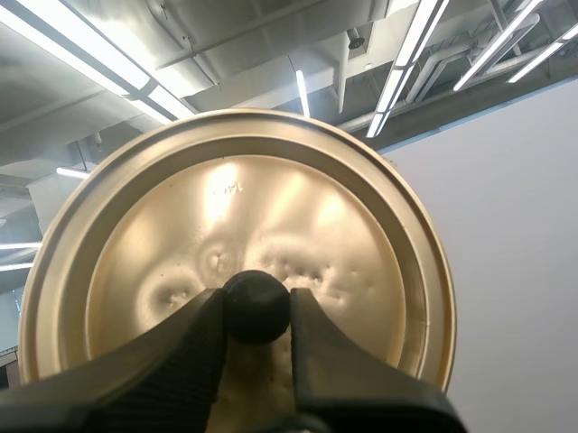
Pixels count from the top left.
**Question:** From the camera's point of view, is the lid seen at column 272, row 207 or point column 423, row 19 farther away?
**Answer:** Point column 423, row 19.

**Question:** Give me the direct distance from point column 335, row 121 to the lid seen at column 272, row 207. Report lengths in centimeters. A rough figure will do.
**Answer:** 507 centimeters.

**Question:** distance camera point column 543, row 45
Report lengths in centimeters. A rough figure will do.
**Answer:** 451 centimeters.

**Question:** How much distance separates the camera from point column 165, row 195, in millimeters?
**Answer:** 166 millimeters.

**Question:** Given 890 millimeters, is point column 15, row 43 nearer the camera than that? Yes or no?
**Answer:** No.

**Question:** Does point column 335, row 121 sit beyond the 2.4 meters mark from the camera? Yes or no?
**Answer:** Yes.

